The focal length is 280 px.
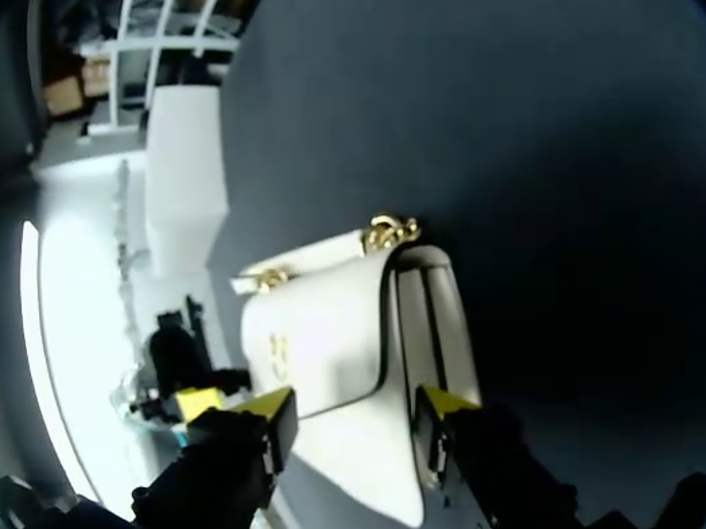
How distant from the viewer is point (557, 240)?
0.09 m

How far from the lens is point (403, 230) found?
14.3 cm

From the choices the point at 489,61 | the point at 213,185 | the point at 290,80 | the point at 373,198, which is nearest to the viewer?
the point at 489,61

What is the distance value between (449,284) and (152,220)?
1.437 ft

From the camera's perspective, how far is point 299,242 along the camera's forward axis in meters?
0.25

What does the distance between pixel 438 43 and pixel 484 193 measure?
0.09 meters

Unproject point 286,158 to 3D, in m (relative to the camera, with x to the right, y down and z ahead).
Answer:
(-0.064, -0.103, 0.257)

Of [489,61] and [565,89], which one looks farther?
[489,61]

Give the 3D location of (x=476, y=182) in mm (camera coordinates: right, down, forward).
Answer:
(56, -38, 119)

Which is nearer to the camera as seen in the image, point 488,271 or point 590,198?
point 590,198

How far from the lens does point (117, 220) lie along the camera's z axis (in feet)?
5.09

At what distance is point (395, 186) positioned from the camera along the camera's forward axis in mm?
157

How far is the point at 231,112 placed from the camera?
0.41 meters

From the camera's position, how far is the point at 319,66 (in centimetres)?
20.0

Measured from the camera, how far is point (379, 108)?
158mm

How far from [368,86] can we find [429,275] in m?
0.13

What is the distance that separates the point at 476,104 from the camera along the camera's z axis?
11.0 cm

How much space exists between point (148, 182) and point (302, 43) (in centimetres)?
32.9

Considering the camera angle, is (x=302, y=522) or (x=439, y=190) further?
(x=302, y=522)

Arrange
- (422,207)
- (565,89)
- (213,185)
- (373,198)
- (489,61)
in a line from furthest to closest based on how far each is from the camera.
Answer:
(213,185) > (373,198) > (422,207) > (489,61) > (565,89)

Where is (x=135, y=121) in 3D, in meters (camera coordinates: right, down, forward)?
(-2.468, -1.676, 2.254)

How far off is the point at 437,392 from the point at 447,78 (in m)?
0.14

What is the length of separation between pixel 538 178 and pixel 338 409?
0.449 feet
